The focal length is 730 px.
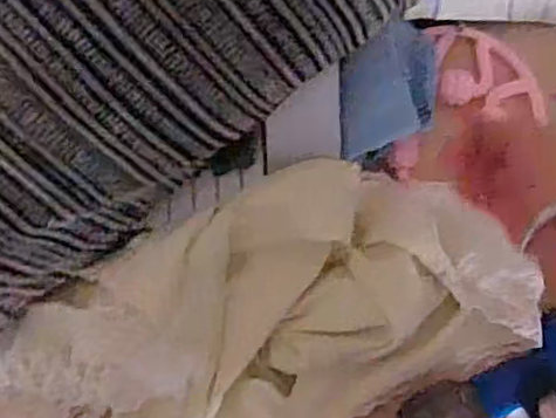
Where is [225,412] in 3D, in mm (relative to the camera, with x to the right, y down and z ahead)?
(-52, 207, 746)

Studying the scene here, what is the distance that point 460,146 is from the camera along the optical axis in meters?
0.745

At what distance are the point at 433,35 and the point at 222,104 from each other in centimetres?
27.4

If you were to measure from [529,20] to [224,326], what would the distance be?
0.457 m

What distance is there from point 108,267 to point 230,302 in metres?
0.116

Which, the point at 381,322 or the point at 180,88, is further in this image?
the point at 381,322

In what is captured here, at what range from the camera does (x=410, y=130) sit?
71.8 centimetres

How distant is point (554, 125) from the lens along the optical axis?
749 millimetres

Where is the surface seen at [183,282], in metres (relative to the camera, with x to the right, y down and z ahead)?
(-0.082, 0.065, 0.651)

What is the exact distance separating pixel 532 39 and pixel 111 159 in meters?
0.468

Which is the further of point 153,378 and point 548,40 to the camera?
point 548,40

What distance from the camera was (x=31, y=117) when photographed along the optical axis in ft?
1.856

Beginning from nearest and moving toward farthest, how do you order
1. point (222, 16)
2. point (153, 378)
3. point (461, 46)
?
point (222, 16) < point (153, 378) < point (461, 46)

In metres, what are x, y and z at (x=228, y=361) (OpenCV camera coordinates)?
(-0.046, 0.148, 0.717)

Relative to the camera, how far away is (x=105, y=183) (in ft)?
1.978

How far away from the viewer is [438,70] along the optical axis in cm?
74.4

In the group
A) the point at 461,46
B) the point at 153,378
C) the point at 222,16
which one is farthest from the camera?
the point at 461,46

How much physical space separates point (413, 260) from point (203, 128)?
251mm

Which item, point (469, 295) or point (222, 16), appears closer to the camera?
point (222, 16)

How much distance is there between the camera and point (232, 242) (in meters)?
0.669

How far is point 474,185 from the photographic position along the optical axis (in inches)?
29.18

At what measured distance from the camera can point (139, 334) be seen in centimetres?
66.5

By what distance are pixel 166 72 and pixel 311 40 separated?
0.117 metres
